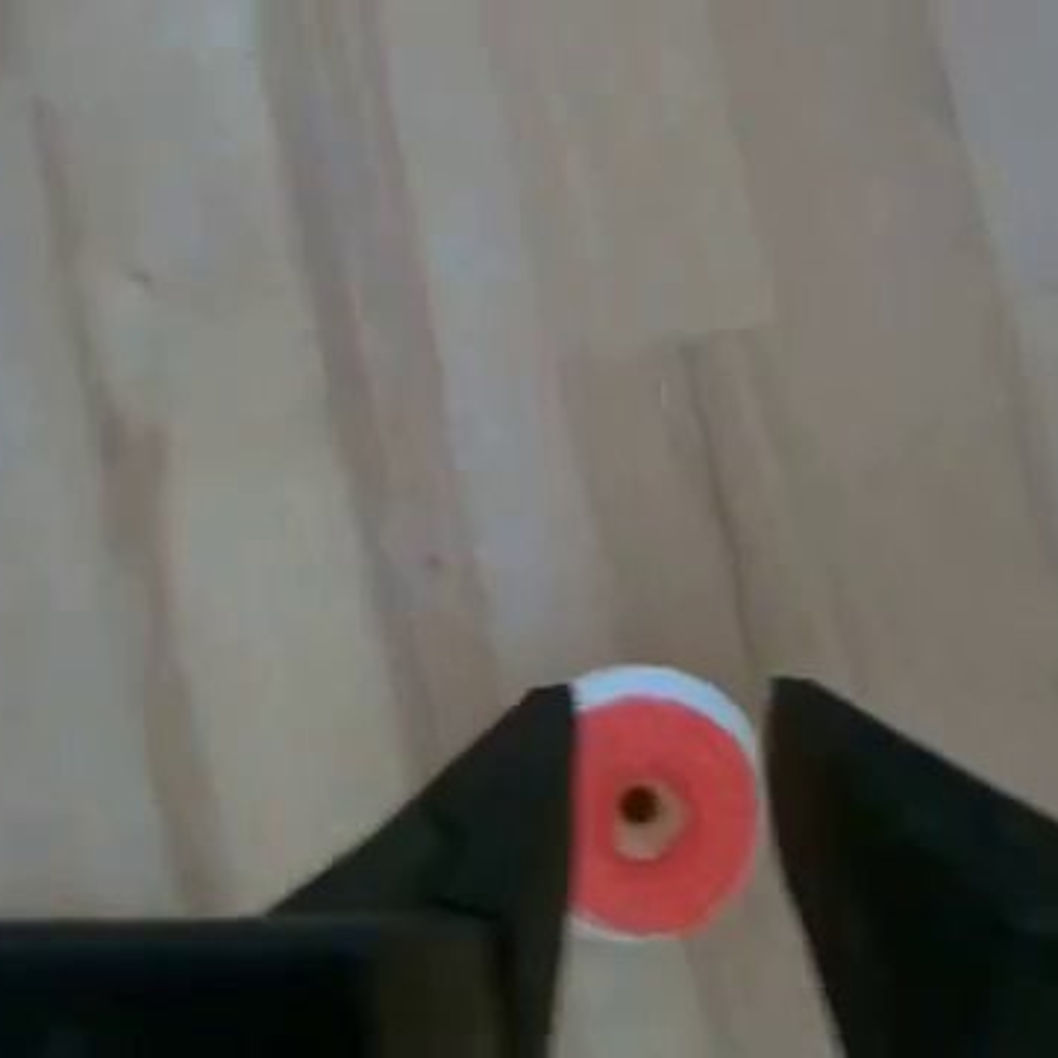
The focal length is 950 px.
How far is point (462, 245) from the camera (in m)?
0.200
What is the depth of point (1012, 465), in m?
0.197
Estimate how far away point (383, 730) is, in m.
0.190
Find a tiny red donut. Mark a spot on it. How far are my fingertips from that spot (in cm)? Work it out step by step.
Where the fingertips would meet: pixel (663, 704), depth ≈ 11.0 cm
Tiny red donut: pixel (656, 745), depth ≈ 16.8 cm
Ahead = object depth − fingertip depth = 16.8 − 11.0 = 5.8 cm
Right of the fingertips ≈ 0.4 cm
Down from the fingertips ≈ 1.7 cm
Straight-line distance = √(ahead² + right² + down²) = √(5.8² + 0.4² + 1.7²) = 6.1 cm
